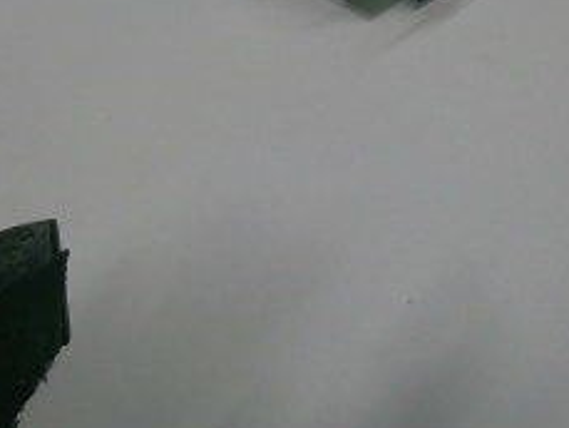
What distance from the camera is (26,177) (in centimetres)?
18.3

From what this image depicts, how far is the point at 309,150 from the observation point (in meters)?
0.198

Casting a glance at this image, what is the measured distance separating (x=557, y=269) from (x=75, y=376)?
0.147 meters

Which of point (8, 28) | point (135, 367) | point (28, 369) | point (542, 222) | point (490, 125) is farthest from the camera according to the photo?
point (8, 28)

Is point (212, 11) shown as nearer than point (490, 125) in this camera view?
No

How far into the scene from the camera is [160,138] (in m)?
0.198

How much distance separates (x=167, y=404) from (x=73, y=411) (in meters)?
0.023

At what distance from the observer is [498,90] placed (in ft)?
0.743

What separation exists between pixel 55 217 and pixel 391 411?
11.8cm

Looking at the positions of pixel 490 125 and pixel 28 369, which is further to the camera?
pixel 490 125

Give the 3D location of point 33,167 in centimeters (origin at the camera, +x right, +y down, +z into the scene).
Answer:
(-8.7, -1.6, 18.5)

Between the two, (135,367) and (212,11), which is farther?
(212,11)

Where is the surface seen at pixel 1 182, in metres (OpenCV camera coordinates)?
(-0.096, -0.010, 0.180)

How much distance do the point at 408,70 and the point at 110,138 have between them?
0.127m

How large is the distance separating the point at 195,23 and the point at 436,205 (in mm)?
138

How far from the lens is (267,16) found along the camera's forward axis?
25.1 cm

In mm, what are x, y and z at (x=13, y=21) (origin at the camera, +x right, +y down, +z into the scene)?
(-121, -86, 238)

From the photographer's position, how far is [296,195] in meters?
0.184

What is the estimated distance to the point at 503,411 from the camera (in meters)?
0.142

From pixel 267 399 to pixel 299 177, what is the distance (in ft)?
0.258

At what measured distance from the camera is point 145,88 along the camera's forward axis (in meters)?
0.215

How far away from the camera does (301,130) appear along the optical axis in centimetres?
20.4

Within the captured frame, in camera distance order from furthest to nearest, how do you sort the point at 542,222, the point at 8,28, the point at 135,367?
the point at 8,28, the point at 542,222, the point at 135,367
